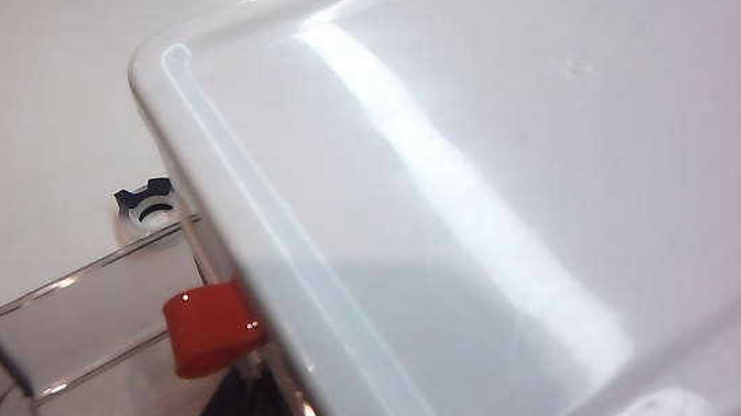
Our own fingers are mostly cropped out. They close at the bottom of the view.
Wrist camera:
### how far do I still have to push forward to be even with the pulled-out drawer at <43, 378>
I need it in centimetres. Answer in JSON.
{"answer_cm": 16.6}

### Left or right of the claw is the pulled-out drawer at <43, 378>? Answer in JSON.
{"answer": "left"}

